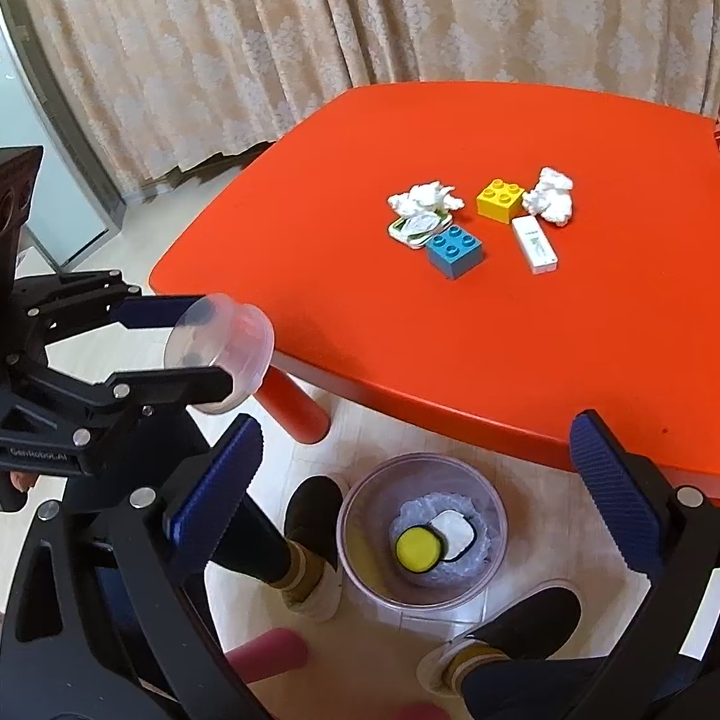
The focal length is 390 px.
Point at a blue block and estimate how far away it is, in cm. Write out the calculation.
Position in the image: (453, 250)
Opposite edges: (433, 264), (474, 237)
Span in pixels = √((474 - 433)² + (264 - 237)²) = 49 px
Real span ≈ 3.7 cm
Distance = focal length · real span / span in pixels = 390 · 3.7 / 49 = 29.4 cm
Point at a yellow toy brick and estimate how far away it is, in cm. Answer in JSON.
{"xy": [499, 199], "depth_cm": 30.8}
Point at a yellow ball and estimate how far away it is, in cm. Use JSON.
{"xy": [419, 548], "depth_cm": 50.1}
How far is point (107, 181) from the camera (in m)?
1.565
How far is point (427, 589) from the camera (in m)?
0.478
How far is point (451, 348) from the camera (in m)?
0.252
